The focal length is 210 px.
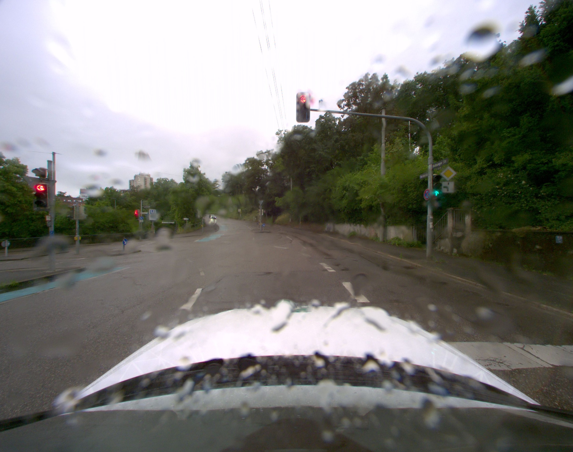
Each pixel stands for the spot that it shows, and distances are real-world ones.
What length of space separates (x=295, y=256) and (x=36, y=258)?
15663mm

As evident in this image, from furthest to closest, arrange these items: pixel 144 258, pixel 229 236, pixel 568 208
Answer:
pixel 229 236 → pixel 144 258 → pixel 568 208

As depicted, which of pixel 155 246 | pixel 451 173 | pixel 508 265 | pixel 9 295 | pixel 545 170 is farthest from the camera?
pixel 155 246

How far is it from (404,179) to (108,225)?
2888 cm

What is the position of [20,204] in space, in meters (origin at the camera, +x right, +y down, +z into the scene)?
(-26.22, -1.95, 20.83)

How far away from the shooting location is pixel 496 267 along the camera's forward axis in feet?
22.3

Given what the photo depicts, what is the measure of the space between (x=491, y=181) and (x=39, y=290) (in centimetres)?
1416

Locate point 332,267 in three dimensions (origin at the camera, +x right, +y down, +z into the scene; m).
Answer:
(1.48, 1.49, 7.62)

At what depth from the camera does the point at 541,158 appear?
6525 mm

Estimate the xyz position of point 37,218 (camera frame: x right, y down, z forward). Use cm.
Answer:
(-2542, -60, 2150)

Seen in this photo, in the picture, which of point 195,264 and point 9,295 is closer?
point 9,295

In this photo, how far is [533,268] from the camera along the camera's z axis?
6.29 metres

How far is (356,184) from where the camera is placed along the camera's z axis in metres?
18.5

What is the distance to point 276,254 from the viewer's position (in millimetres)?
10400

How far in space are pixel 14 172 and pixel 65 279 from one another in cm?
2497

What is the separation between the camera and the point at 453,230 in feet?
30.5

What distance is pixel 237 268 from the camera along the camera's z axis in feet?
24.7

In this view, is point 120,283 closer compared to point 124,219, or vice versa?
point 120,283

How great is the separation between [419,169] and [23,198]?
3428 cm

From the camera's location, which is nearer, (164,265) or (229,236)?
(164,265)

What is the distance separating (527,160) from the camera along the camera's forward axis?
6869 mm

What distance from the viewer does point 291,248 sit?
13.0 metres

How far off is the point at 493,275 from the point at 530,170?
3.86 m
